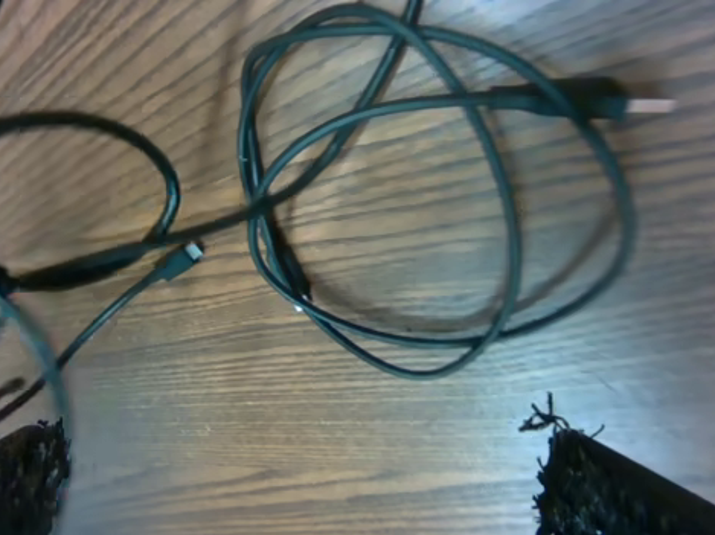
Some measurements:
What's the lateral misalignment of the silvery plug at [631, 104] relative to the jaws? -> 98 mm to the right
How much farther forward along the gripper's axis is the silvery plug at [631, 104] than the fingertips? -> 86 mm
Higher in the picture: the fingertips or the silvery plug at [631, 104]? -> the silvery plug at [631, 104]
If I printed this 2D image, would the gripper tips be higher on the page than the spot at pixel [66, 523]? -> yes
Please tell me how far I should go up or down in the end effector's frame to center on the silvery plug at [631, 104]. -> 56 mm up
